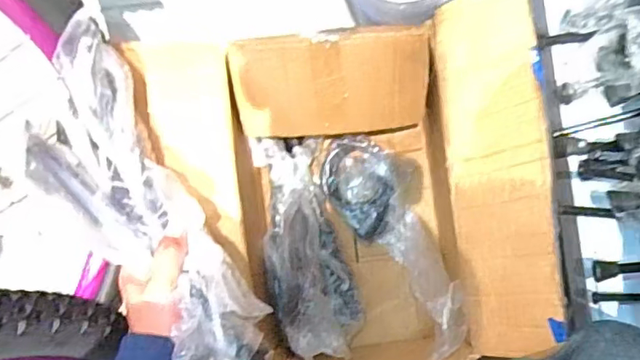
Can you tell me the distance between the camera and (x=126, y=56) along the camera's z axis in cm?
58.3

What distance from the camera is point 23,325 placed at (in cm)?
41.2

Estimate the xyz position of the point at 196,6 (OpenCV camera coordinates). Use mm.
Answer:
(-178, -249, 817)

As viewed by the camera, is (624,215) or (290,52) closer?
(624,215)

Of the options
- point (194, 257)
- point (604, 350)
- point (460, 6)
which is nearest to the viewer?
point (604, 350)

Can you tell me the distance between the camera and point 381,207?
0.735 metres

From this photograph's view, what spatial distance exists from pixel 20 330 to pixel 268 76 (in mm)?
369

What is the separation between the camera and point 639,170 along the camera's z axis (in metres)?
0.509

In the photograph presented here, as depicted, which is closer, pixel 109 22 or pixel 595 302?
pixel 595 302

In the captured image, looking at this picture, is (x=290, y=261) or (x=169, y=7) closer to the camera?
(x=290, y=261)

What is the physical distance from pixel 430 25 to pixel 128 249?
0.402 metres

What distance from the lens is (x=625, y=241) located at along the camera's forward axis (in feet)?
1.839

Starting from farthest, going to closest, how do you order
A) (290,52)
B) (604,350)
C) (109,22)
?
(109,22), (290,52), (604,350)

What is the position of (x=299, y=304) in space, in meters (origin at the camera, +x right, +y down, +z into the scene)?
(-0.023, 0.149, 0.616)

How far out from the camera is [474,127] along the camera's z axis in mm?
572

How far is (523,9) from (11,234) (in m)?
0.714

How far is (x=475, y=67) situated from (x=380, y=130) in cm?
16.4

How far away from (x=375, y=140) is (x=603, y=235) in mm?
324

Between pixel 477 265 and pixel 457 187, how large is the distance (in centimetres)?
9.0

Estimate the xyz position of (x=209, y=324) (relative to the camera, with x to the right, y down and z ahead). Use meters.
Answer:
(-0.099, 0.132, 0.476)

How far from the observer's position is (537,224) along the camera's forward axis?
49.5 cm

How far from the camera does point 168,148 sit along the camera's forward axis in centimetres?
59.4

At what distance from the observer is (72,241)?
2.603 ft
